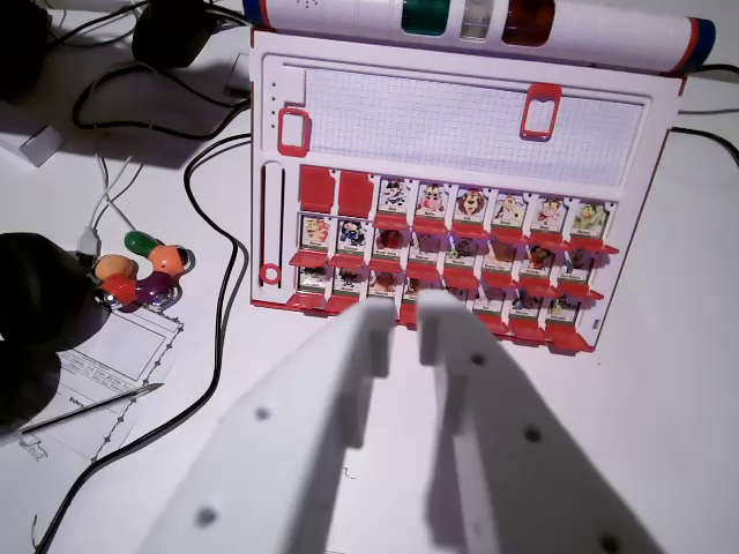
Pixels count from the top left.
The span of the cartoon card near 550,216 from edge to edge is 0.9 inches.
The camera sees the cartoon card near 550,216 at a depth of 12.4 inches.
